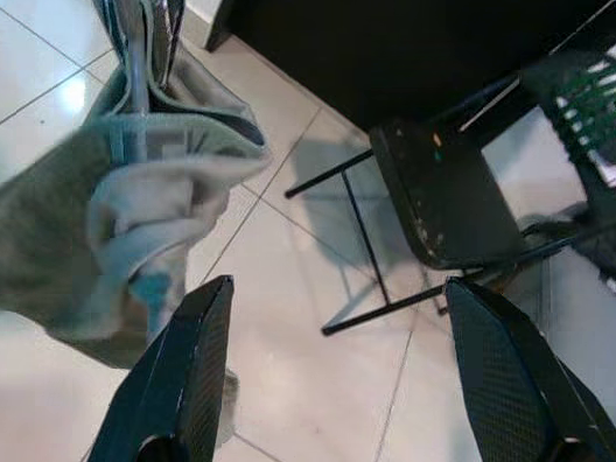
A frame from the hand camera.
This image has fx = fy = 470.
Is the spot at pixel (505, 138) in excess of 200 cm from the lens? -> no
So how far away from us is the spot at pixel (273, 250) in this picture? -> about 104.7 cm
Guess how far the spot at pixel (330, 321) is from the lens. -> about 104.5 cm
